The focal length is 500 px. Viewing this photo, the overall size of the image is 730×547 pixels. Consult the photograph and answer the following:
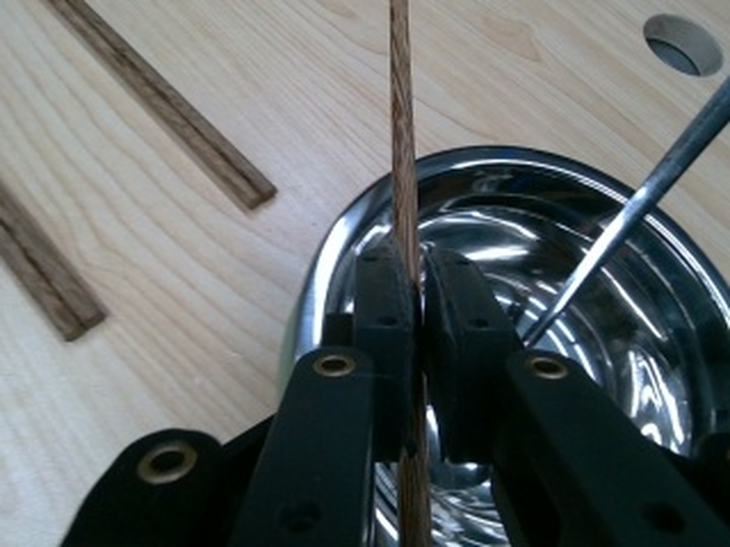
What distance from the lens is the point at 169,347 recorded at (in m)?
0.17

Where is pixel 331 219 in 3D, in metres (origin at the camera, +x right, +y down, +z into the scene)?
(-0.013, -0.022, 0.201)

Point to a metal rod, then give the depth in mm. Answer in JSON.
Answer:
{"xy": [676, 160], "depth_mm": 156}

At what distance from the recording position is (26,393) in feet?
0.52

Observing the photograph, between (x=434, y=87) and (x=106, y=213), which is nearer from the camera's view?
(x=106, y=213)

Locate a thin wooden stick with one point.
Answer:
(402, 147)

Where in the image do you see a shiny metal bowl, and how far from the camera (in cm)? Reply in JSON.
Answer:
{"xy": [617, 331], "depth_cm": 17.2}

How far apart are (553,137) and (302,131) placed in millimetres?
121

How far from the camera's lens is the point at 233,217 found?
0.638 feet

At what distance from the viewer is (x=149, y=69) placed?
213 mm

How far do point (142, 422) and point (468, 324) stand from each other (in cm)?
12.6

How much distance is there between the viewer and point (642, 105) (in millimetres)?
259

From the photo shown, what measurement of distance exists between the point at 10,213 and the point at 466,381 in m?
0.18

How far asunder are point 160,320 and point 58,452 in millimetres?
50

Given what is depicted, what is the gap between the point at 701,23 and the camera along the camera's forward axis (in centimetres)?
29.9

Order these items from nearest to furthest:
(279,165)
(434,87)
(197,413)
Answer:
(197,413) < (279,165) < (434,87)

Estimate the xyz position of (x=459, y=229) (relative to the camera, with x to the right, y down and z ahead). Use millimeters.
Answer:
(33, -15, 171)

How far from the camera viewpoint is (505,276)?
17.7cm

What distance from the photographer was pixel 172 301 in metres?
0.18

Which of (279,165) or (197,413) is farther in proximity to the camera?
(279,165)
